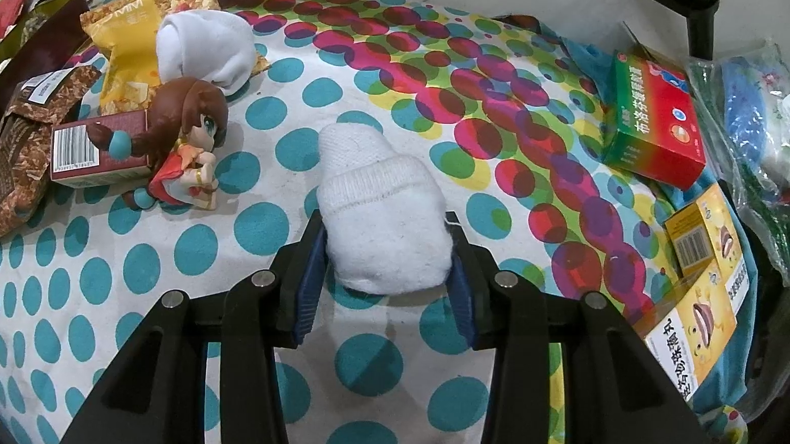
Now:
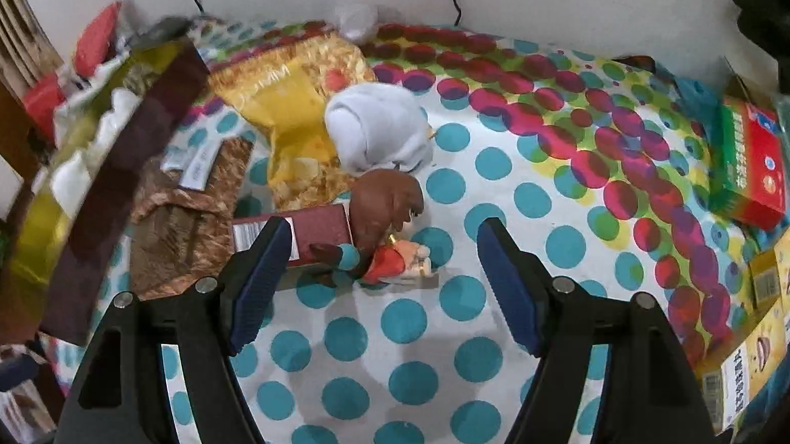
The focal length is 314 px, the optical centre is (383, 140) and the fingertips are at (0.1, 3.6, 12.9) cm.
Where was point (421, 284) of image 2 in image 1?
[219, 209]
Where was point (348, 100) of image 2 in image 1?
[175, 16]
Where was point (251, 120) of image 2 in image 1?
[99, 45]
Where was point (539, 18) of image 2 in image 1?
out of view
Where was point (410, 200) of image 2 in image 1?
[203, 103]
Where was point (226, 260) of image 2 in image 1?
[43, 166]
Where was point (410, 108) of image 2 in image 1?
[237, 30]
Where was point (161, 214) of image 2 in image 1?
[8, 125]
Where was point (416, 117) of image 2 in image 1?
[242, 39]
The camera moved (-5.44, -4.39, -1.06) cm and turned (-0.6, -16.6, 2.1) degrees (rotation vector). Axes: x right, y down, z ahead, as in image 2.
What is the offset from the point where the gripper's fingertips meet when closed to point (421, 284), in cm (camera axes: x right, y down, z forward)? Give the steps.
Match in image 1: (219, 209)
Lens distortion: too large to triangulate
Estimated depth ≈ 15.3 cm
Right of the camera ≈ 2.0 cm
Down from the camera ≈ 7.7 cm
From the fingertips = (right, down, depth) − fingertips = (2.0, 7.7, 15.3) − (0.1, 3.6, 12.9) = (1.9, 4.1, 2.4) cm
Would the fingertips close on that exact spot? no
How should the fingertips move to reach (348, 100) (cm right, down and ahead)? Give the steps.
Match in image 1: (175, 16)
Lens distortion: too large to triangulate
Estimated depth ≈ 17.1 cm
Right of the camera = (x − centre x) × depth ÷ focal length = (348 − 383) × 17.1 ÷ 314 = -1.9 cm
Down from the camera = (y − centre y) × depth ÷ focal length = (100 − 140) × 17.1 ÷ 314 = -2.2 cm
From the fingertips = (right, down, depth) − fingertips = (-1.9, -2.2, 17.1) − (0.1, 3.6, 12.9) = (-2.0, -5.8, 4.2) cm
Would the fingertips close on that exact spot? no
